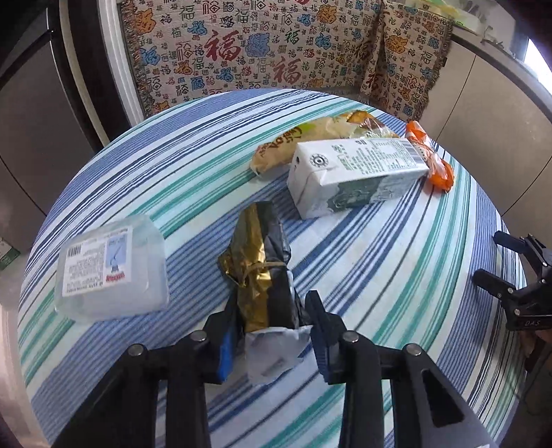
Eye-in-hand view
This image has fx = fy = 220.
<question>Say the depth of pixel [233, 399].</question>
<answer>About 3.6 inches</answer>
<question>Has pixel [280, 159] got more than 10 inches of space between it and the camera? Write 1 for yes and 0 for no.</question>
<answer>0</answer>
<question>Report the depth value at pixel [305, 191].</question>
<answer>About 5.7 inches</answer>
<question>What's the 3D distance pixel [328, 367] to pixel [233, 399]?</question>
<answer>About 2.9 inches</answer>
